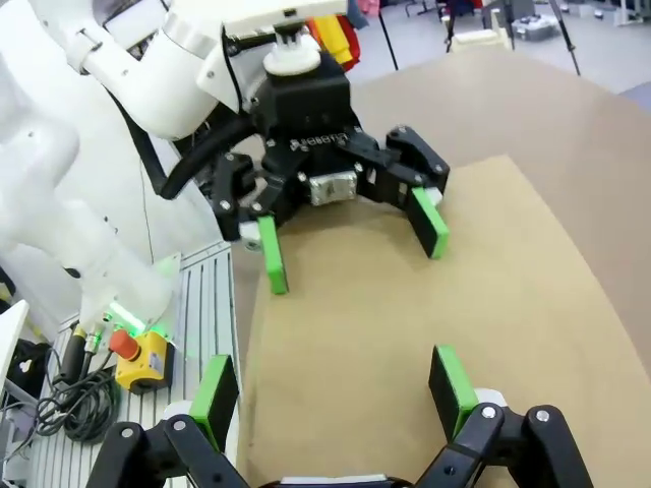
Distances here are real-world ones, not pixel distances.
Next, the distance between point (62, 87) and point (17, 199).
About 46 in.
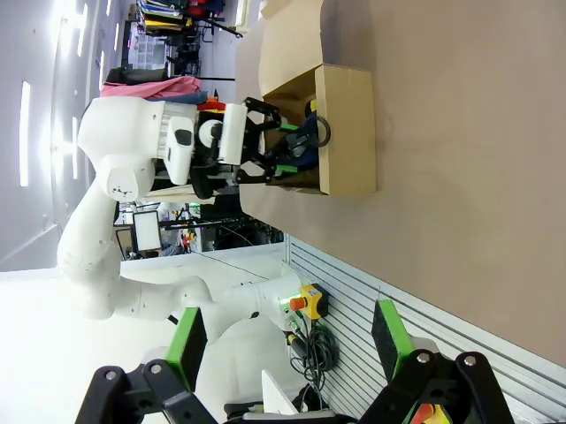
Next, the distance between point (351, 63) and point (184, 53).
About 294 in.
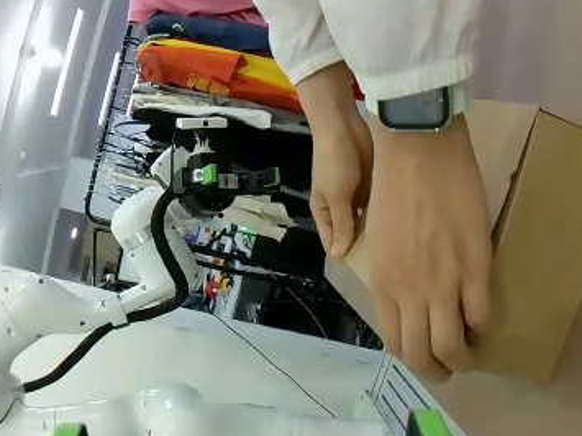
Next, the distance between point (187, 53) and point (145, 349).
About 40 in.
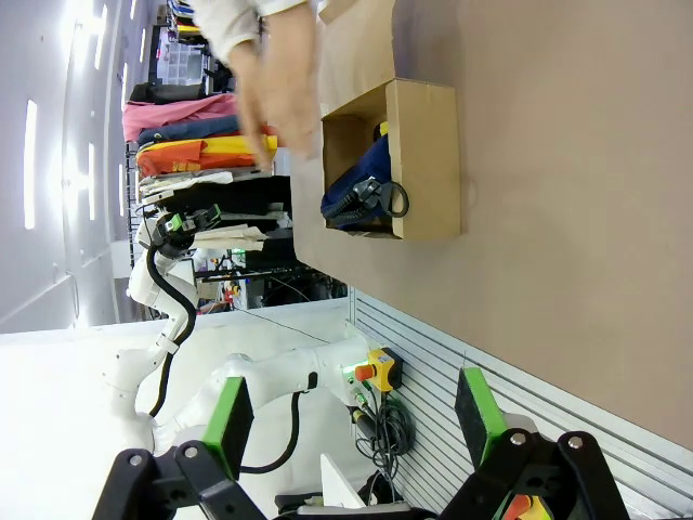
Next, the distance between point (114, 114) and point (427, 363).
About 285 in.
